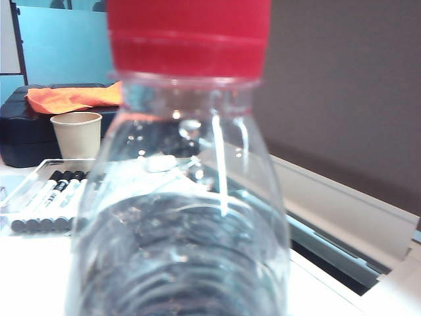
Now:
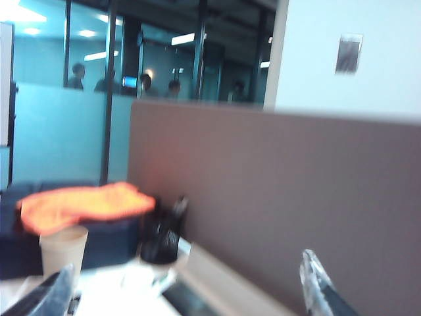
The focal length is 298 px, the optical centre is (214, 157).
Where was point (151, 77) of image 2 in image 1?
out of view
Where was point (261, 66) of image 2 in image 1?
out of view
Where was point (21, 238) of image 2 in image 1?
[32, 122]
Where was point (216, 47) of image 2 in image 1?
out of view
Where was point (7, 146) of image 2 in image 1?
[20, 74]
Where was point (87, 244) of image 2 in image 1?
[103, 131]
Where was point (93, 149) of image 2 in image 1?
[106, 74]
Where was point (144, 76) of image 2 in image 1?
out of view
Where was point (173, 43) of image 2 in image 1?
out of view
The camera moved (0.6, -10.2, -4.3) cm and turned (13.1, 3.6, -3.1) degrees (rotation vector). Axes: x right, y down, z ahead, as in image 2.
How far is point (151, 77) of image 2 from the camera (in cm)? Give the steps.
Same point in image 1: out of view, so can't triangulate
Depth ≈ 337.6 cm
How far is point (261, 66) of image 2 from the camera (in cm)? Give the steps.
Same point in image 1: out of view, so can't triangulate
Depth ≈ 340.6 cm
